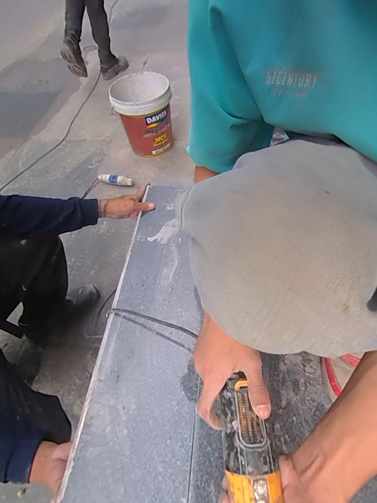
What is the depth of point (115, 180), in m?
1.232
